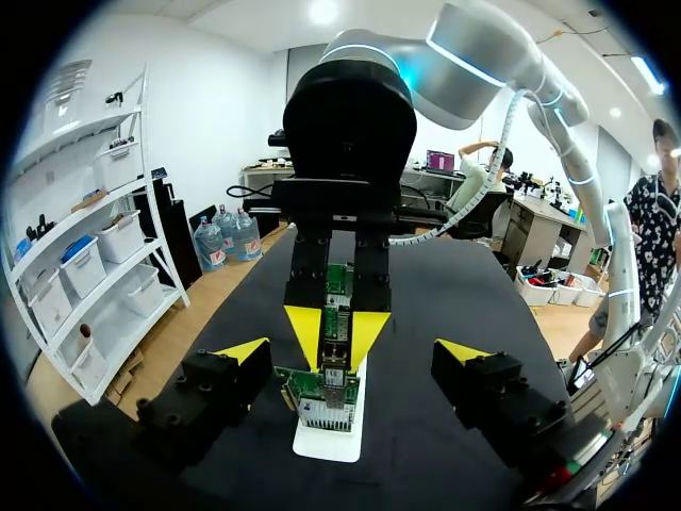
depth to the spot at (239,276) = 1.7 m
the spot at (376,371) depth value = 0.3 m
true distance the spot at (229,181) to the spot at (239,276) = 1.3 m
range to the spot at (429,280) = 0.5 m
